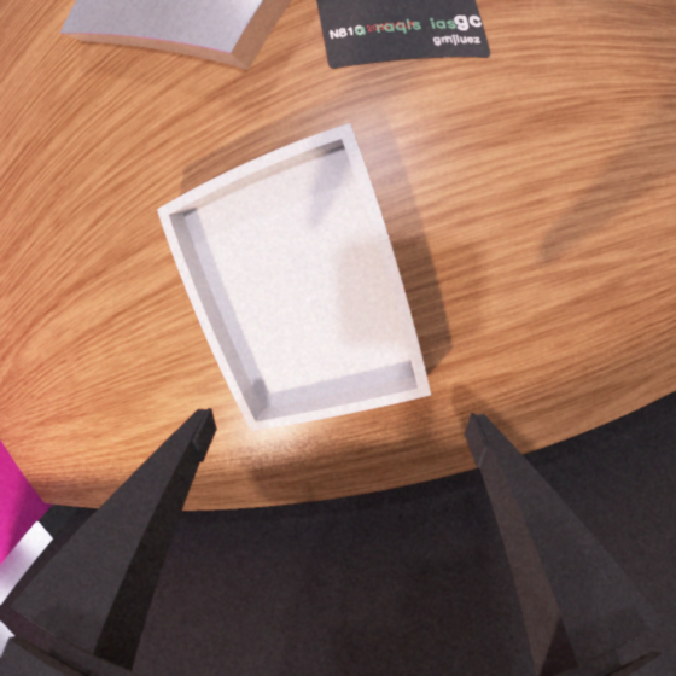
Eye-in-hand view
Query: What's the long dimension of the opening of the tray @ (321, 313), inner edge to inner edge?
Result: 5 in
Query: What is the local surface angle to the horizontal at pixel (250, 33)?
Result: 89°
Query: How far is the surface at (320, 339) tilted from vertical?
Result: 90°
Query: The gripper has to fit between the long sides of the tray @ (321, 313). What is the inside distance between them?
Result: 4 in
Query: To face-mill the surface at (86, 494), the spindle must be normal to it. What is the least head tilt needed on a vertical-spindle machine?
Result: 0°
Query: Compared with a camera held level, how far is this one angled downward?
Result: 67°
